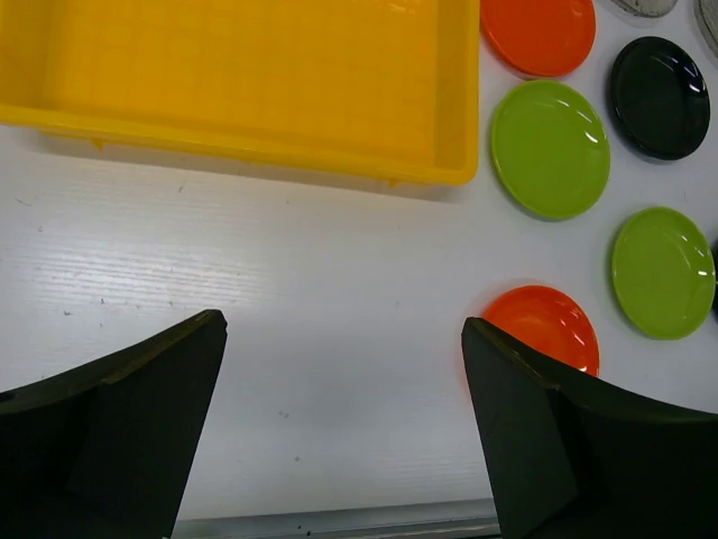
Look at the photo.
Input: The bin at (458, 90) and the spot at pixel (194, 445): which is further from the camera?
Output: The bin at (458, 90).
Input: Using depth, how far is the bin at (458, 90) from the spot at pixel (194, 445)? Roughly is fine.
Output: They're about 380 mm apart.
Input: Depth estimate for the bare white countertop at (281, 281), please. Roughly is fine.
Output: Around 388 mm.
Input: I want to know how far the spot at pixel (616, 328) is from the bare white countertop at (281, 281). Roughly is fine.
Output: ~373 mm
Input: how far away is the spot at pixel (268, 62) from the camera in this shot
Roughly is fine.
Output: It's roughly 400 mm from the lens.
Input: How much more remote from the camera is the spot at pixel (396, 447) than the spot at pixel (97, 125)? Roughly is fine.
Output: 101 mm.
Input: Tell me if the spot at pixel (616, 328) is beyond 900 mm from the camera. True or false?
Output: False
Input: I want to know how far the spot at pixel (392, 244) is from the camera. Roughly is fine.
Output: 420 mm or so.
